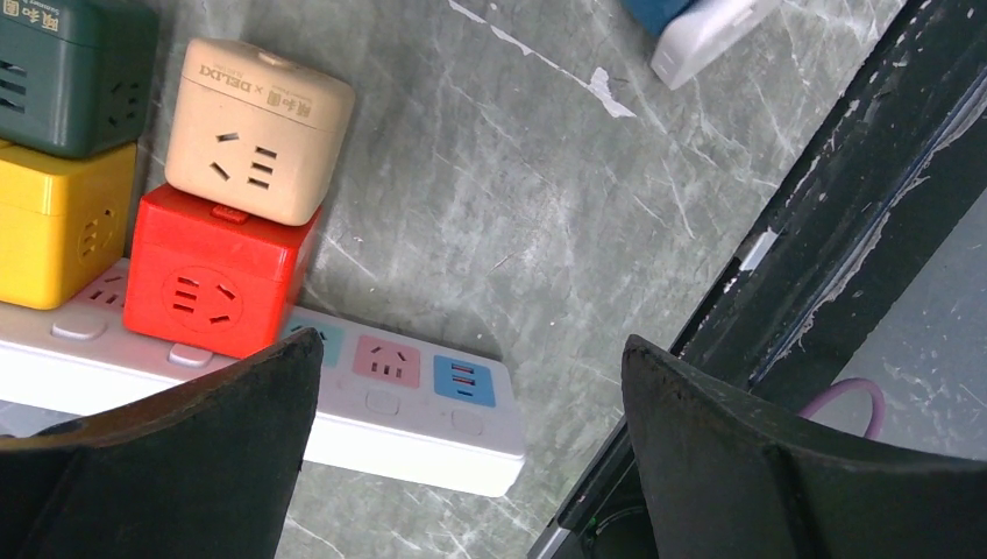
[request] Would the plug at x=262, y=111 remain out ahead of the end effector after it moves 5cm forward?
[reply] Yes
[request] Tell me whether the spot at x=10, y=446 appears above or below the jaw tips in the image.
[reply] Below
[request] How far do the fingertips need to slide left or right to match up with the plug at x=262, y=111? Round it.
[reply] Left 8cm
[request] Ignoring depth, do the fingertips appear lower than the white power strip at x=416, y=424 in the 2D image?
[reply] No
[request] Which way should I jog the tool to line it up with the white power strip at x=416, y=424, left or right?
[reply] Left
